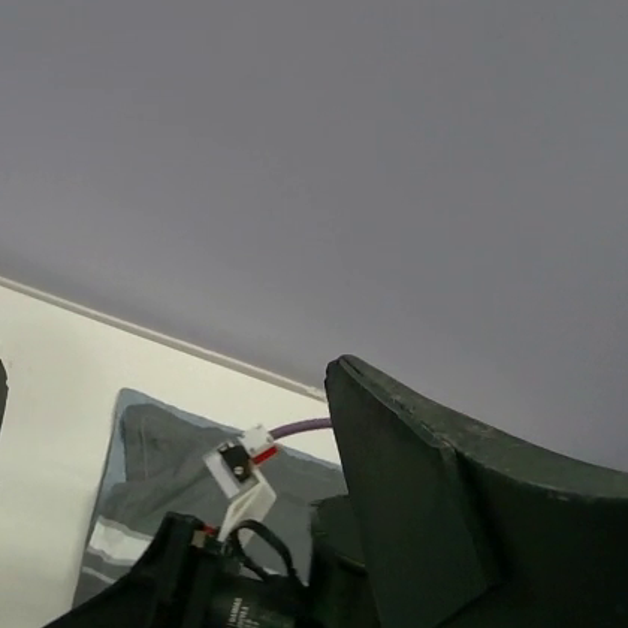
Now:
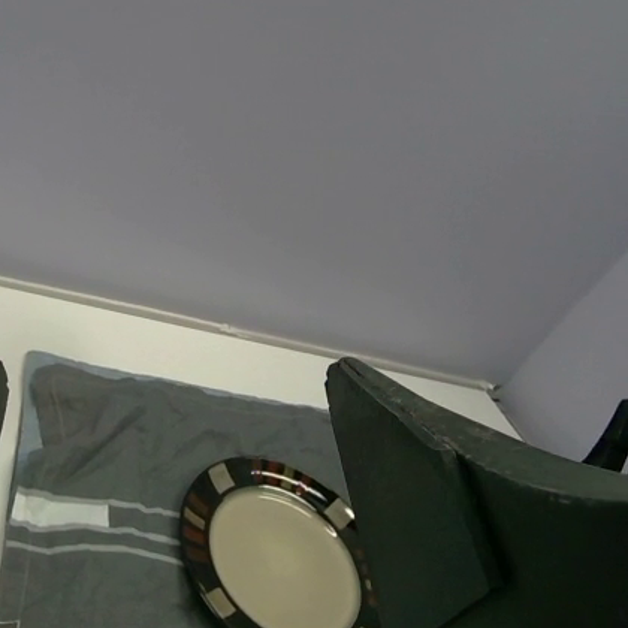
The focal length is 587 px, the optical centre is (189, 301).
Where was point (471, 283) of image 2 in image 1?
[584, 377]
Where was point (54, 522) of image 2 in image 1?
[127, 556]
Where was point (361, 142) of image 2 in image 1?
[473, 221]
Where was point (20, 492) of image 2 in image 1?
[100, 522]
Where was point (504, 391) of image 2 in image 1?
hidden
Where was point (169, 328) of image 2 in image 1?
[258, 384]
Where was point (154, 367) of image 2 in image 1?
[240, 420]
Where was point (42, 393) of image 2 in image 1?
[131, 430]
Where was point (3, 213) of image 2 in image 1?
[116, 255]
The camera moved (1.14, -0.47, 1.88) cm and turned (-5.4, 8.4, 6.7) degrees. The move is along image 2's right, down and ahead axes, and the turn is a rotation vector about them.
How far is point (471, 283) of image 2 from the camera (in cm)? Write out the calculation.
Match in image 1: (584, 377)
Lens distortion: small
With the camera's turn undone = (584, 377) rotated by (5.4, -8.4, -6.7) degrees = (471, 280)
Disparity in y = 280 - 283 = -3 px, too small to triangulate
Estimated depth ≈ 89.2 cm
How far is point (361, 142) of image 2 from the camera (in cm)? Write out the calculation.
Match in image 1: (473, 221)
Lens distortion: small
With the camera's turn undone = (473, 221) rotated by (5.4, -8.4, -6.7) degrees = (364, 143)
Disparity in x = 364 - 361 = 3 px, too small to triangulate
Estimated depth ≈ 72.5 cm
